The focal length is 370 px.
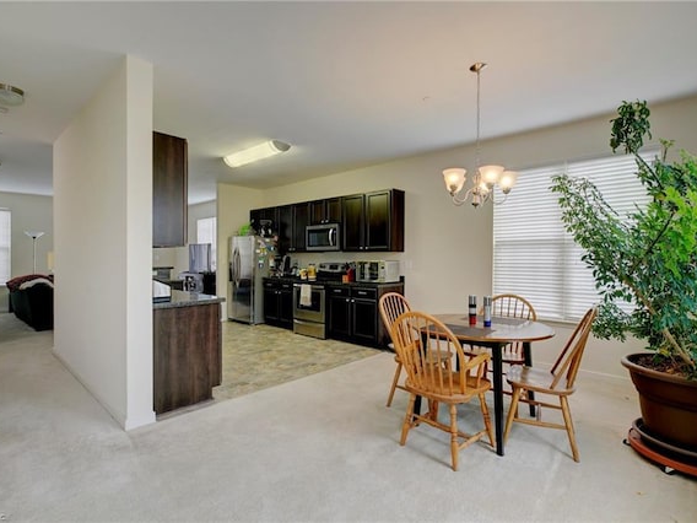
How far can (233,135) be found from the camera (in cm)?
435

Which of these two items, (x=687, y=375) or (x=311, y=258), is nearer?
(x=687, y=375)

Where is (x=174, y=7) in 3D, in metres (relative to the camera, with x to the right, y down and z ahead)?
(-0.98, -1.43, 2.12)

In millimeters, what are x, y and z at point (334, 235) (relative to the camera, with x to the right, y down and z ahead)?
(-217, -414, 5853)

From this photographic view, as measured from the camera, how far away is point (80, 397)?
10.6 feet

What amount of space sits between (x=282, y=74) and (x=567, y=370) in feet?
9.76

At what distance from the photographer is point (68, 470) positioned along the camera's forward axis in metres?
2.13

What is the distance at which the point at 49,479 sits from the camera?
2.05m

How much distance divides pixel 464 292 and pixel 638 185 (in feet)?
6.78

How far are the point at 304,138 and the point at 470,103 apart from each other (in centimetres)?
193

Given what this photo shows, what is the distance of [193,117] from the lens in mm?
3781

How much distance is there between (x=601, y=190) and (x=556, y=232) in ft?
1.87

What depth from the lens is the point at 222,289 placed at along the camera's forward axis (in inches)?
282

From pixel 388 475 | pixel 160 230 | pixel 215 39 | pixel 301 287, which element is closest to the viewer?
pixel 388 475

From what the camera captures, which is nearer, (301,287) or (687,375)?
(687,375)

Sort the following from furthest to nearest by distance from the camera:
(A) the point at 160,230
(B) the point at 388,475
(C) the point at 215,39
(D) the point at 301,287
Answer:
(D) the point at 301,287, (A) the point at 160,230, (C) the point at 215,39, (B) the point at 388,475

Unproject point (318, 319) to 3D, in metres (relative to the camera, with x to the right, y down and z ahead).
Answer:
(-0.45, 0.89, 5.68)

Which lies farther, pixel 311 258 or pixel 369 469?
pixel 311 258

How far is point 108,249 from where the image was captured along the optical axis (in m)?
2.92

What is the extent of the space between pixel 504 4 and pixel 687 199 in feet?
4.81

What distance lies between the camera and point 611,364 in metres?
3.60

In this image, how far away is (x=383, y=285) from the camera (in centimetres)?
504

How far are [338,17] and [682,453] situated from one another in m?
3.17
